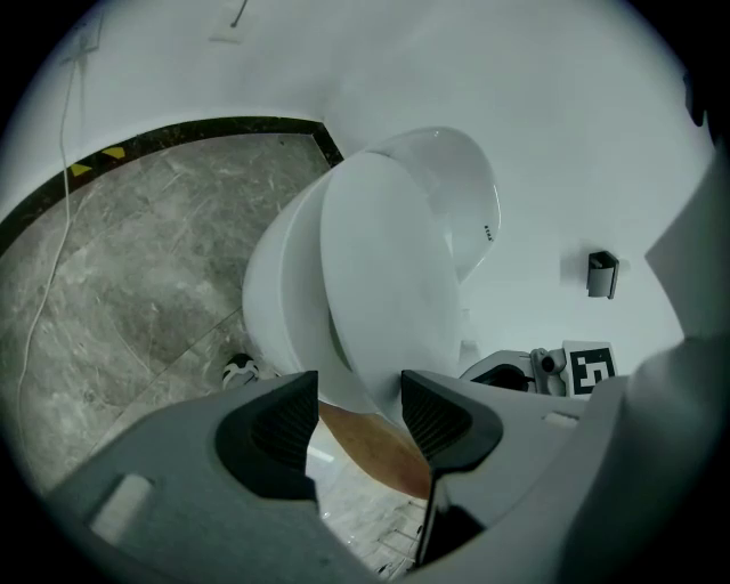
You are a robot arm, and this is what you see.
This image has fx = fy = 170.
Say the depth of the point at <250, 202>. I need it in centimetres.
~49.8cm.
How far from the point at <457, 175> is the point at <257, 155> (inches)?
~28.5in.
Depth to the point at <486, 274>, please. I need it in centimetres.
~73.0cm.
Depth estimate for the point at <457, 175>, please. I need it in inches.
~13.6in.
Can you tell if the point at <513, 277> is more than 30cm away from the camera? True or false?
True.
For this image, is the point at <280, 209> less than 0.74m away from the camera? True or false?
True.
